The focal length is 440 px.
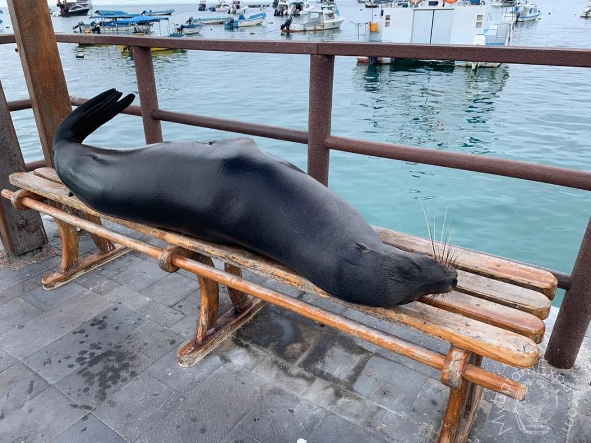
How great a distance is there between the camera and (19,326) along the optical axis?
8.40 feet

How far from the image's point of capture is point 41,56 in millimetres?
2979

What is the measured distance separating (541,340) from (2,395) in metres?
2.32

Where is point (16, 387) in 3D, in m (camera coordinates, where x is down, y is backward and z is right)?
(0.80, -2.12, -1.35)

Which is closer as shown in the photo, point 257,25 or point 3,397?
point 3,397

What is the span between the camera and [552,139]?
13.5 metres

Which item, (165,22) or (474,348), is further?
(165,22)

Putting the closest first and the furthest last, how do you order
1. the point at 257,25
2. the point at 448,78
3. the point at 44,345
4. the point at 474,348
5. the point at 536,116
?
1. the point at 474,348
2. the point at 44,345
3. the point at 536,116
4. the point at 448,78
5. the point at 257,25

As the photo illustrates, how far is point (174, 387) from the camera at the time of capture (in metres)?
2.10

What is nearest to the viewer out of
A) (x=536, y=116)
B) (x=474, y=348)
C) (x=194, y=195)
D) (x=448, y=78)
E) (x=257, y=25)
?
(x=474, y=348)

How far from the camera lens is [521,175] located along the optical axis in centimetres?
202

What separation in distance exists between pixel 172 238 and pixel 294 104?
58.7ft

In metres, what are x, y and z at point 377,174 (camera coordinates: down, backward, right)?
(-1.22, -11.43, 2.14)

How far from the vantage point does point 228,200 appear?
6.31 feet

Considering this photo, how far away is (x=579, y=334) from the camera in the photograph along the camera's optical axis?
2088 millimetres

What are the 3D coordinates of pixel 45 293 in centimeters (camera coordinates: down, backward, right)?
(48, -288, -164)

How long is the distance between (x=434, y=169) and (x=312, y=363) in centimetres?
1030

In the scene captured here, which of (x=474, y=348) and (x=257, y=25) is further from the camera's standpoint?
(x=257, y=25)

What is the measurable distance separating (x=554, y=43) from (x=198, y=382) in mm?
41334

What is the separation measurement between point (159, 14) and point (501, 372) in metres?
65.8

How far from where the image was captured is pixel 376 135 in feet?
47.9

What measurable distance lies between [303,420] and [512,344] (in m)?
0.96

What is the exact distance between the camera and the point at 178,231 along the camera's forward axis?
2.19 metres
